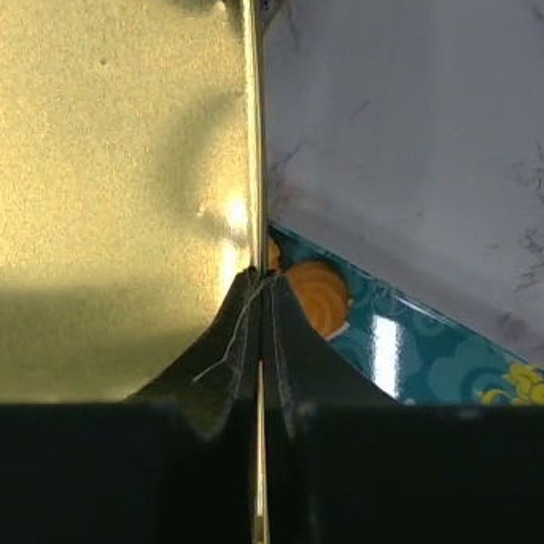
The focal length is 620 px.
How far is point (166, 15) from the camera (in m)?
0.145
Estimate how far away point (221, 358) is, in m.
0.093
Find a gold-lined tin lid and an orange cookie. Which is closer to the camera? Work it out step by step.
Gold-lined tin lid: at (38, 96), depth ≈ 15.7 cm
Orange cookie: at (322, 288), depth ≈ 32.3 cm
Comparison: 15.7 < 32.3
Closer to the camera: gold-lined tin lid
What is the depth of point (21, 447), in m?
0.032
